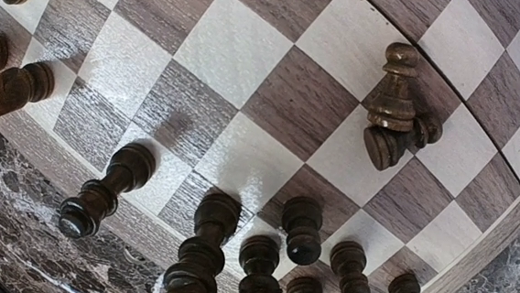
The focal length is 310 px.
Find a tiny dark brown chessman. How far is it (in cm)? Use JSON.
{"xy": [189, 280], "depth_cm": 8.1}
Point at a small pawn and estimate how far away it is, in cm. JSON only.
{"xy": [405, 287], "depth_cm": 12.4}
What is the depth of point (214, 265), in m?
0.092
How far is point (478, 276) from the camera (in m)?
0.160
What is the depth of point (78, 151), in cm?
12.1
